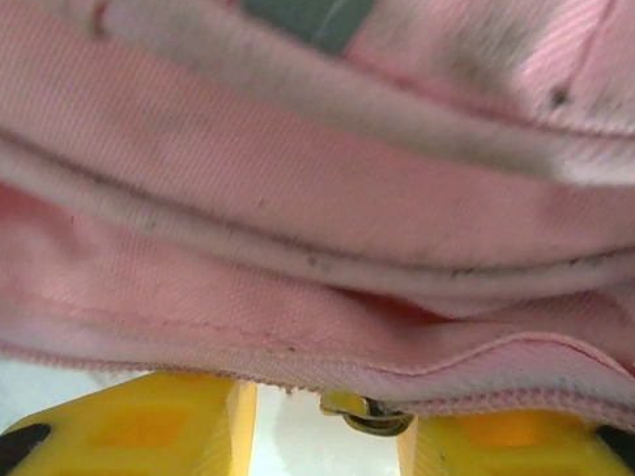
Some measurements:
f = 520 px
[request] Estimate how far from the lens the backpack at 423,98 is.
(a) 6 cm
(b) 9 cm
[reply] a
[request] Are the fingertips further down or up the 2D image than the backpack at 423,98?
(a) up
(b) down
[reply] b
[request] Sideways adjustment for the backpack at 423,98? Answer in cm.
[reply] 1 cm to the right
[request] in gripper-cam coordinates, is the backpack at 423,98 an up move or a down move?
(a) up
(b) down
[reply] a
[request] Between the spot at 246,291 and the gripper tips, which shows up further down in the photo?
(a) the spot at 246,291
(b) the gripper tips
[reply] b
